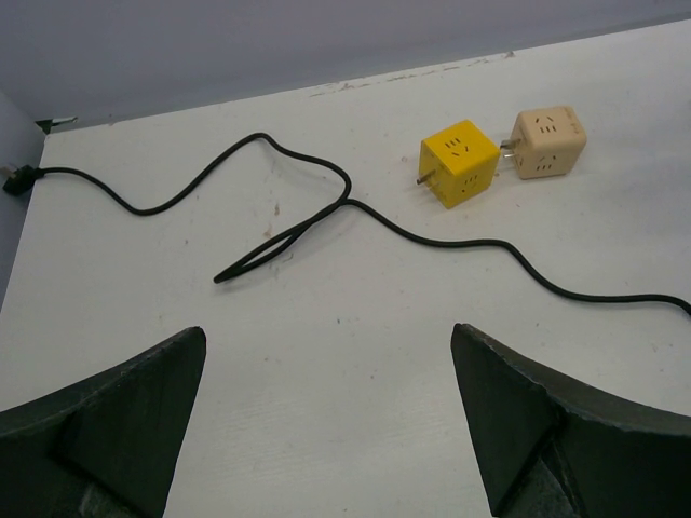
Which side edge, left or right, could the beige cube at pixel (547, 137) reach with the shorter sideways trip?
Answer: Right.
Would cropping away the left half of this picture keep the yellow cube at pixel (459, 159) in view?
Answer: Yes.
